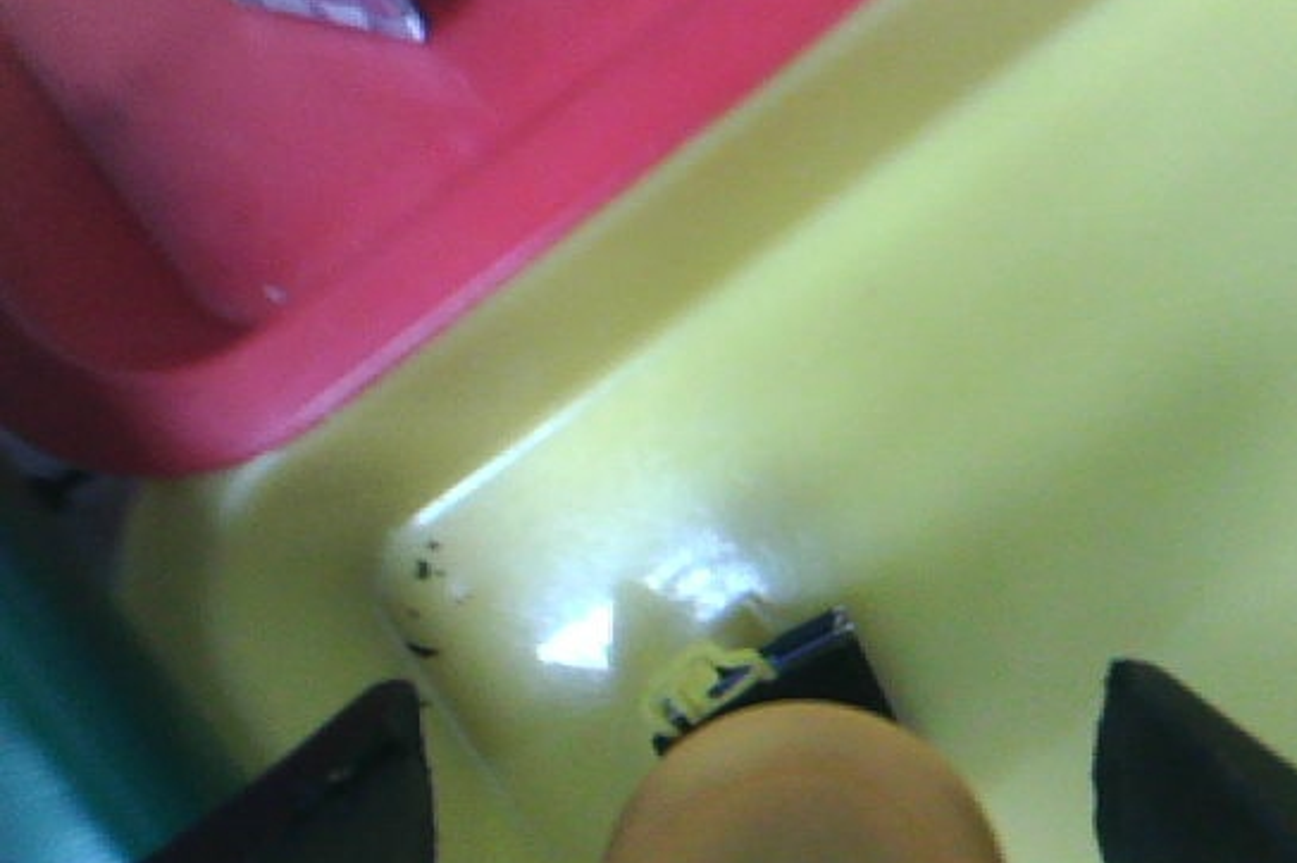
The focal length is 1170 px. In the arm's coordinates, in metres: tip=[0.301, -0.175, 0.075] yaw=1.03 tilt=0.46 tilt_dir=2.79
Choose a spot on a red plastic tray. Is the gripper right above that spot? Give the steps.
Red plastic tray: at (251, 201)
Spot straight below the gripper: (784, 764)
Gap right in the picture ≈ -0.088 m
Gap up in the picture ≈ 0.079 m
Picture right, in the arm's axes = (cos(yaw), sin(yaw)) = (cos(1.03), sin(1.03)) = (0.515, 0.857)
Picture up, in the arm's axes = (-sin(yaw), cos(yaw)) = (-0.857, 0.515)
Move = gap right × picture right + gap up × picture up = -0.088 × (0.515, 0.857) + 0.079 × (-0.857, 0.515) = (-0.113, -0.035) m
New position = tip + move = (0.301, -0.175) + (-0.113, -0.035) = (0.188, -0.210) m
Distance to move = √((-0.113)² + (-0.035)²) = 0.118 m
Lined up (within 0.02 m)? 0.118 ≥ 0.02, so no
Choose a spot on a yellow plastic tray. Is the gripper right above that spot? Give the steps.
Yellow plastic tray: at (1078, 327)
Spot straight below the gripper: (784, 764)
Gap right in the picture ≈ 0.041 m
Gap up in the picture ≈ 0.054 m
Picture right, in the arm's axes = (cos(yaw), sin(yaw)) = (cos(1.03), sin(1.03)) = (0.515, 0.857)
Picture up, in the arm's axes = (-sin(yaw), cos(yaw)) = (-0.857, 0.515)
Move = gap right × picture right + gap up × picture up = 0.041 × (0.515, 0.857) + 0.054 × (-0.857, 0.515) = (-0.025, 0.063) m
New position = tip + move = (0.301, -0.175) + (-0.025, 0.063) = (0.276, -0.112) m
Distance to move = √((-0.025)² + 0.063²) = 0.068 m
Lined up (within 0.02 m)? 0.068 ≥ 0.02, so no
